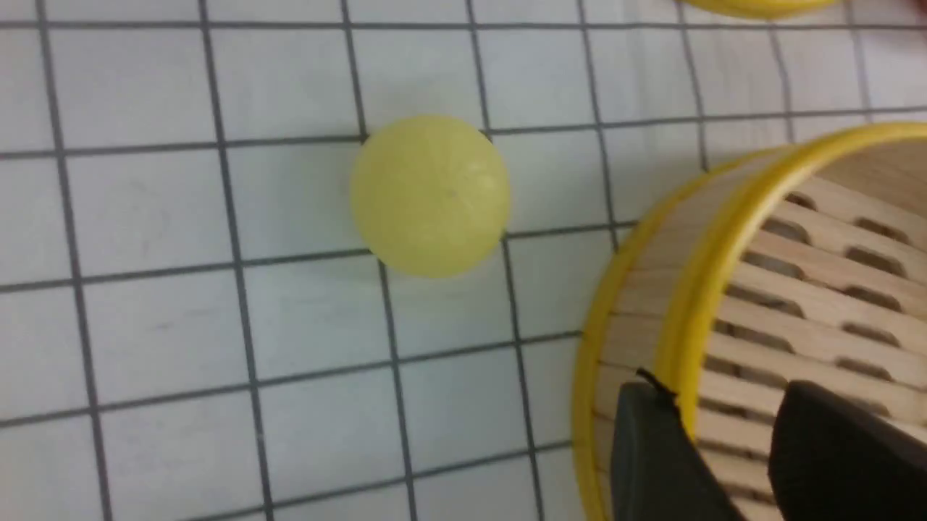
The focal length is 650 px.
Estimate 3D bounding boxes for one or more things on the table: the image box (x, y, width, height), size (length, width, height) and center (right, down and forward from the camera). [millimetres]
1. yellow plastic object: [351, 115, 159, 162]; [53, 51, 41]; [-15, -21, 235] mm

